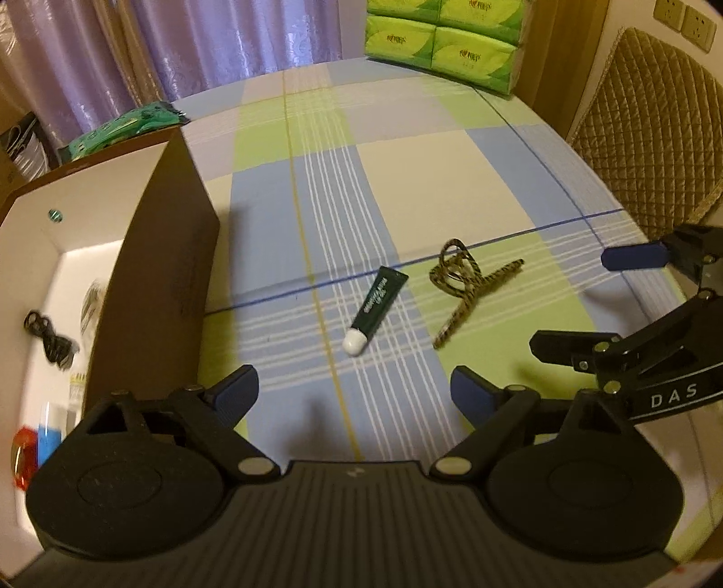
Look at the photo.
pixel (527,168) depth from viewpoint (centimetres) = 34.8
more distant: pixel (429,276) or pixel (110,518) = pixel (429,276)
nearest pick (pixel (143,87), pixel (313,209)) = pixel (313,209)
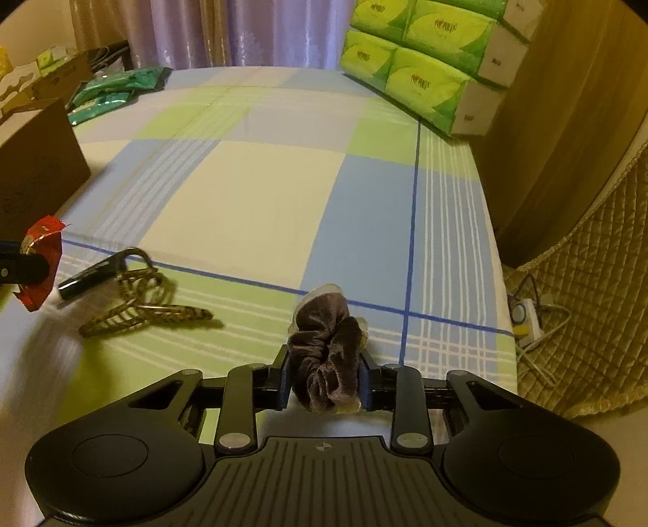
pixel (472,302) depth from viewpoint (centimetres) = 21.0
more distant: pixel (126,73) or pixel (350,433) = pixel (126,73)
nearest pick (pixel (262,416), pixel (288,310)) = pixel (262,416)
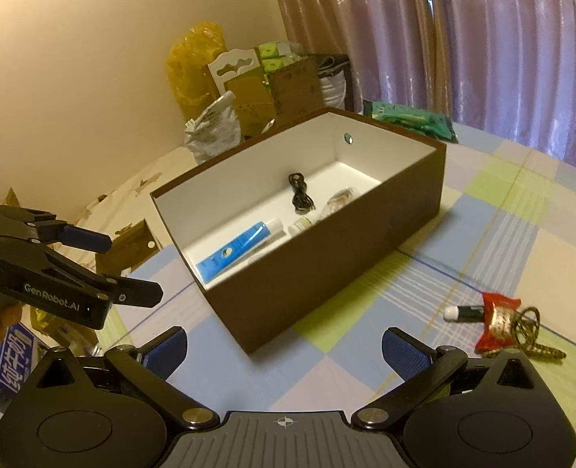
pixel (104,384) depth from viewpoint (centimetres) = 7.2
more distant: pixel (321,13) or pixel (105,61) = pixel (321,13)
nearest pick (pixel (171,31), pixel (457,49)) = pixel (457,49)
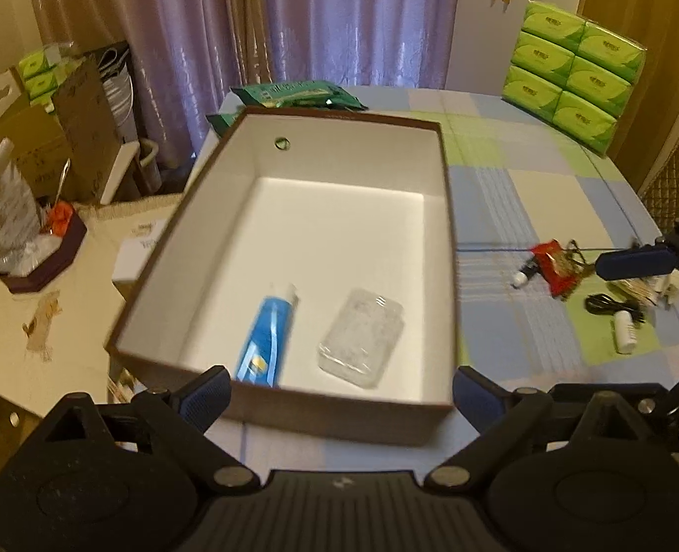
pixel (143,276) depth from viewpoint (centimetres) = 27.2
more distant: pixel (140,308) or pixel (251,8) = pixel (251,8)
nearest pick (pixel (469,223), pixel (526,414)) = pixel (526,414)
